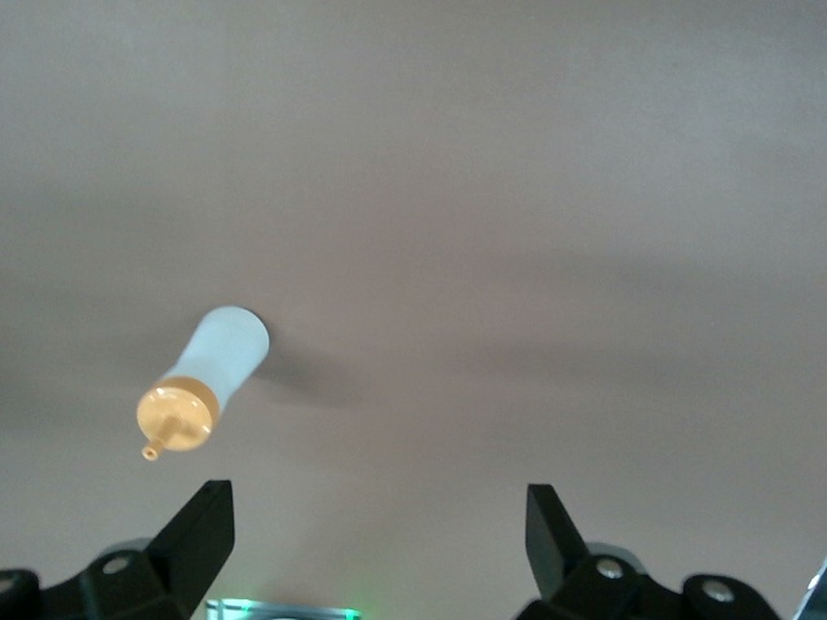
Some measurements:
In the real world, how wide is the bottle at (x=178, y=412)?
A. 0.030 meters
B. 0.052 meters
B
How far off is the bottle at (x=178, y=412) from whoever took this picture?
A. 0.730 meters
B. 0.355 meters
B
